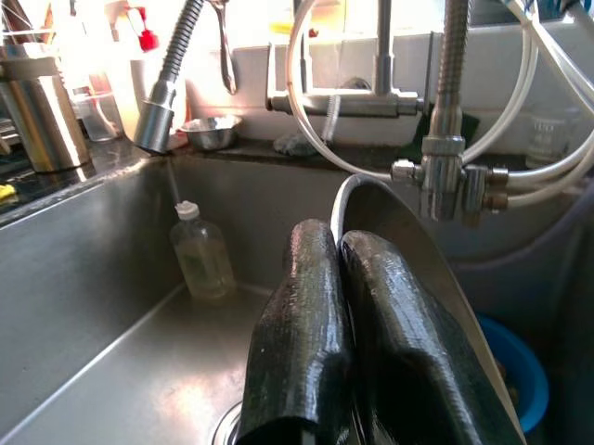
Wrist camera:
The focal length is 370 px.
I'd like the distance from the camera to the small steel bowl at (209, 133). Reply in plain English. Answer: 501 mm or so.
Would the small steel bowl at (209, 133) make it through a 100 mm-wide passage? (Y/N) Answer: Y
